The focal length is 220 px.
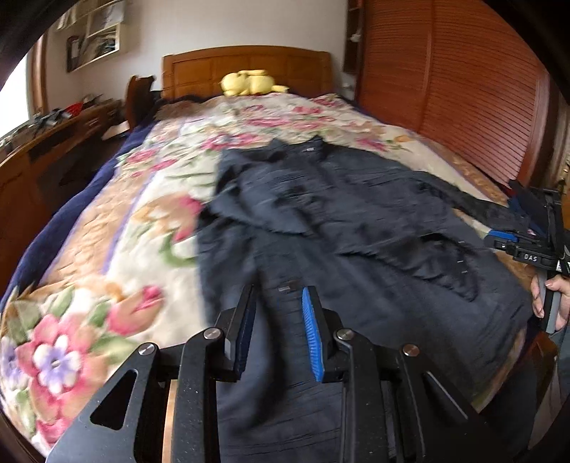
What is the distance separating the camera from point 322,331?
80mm

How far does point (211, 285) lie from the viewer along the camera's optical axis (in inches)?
9.47

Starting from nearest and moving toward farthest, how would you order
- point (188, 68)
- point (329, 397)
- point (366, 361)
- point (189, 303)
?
point (366, 361)
point (329, 397)
point (189, 303)
point (188, 68)

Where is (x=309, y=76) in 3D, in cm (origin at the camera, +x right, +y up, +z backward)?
(25.0, 136.2, -142.3)

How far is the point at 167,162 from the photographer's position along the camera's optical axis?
0.562 m

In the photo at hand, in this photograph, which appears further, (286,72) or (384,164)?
(286,72)

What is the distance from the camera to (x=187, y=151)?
0.621 metres

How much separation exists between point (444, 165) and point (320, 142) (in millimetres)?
477

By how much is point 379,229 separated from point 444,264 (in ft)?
0.386

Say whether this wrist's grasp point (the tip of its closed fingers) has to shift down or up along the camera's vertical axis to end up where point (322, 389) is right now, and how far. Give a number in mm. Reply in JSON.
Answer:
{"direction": "down", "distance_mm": 81}

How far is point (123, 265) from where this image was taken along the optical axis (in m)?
0.271

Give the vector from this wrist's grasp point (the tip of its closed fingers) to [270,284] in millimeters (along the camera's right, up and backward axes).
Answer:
(-9, -14, -119)

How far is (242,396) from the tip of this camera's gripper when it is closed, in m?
0.085

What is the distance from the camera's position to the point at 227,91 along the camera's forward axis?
1.238m

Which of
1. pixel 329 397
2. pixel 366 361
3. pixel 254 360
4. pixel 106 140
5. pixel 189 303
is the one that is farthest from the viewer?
pixel 106 140

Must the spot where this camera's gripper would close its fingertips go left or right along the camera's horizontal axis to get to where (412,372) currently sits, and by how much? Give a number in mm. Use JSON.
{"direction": "right", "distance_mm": 45}

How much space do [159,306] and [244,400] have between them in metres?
0.161

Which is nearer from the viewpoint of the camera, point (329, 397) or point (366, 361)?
point (366, 361)

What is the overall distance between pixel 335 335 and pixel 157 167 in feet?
2.082

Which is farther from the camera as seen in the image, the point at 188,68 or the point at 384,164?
the point at 188,68

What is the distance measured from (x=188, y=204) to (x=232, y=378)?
14.70 inches

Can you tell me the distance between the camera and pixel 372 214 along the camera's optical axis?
0.353 m

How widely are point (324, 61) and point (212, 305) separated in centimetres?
200.8

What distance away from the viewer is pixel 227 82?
120.2 cm

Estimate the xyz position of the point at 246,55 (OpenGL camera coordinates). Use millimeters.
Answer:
(-247, 1442, -1227)

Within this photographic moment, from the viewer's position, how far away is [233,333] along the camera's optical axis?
0.078 m

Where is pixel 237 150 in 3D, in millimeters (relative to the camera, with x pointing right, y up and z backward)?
(-97, 210, -473)
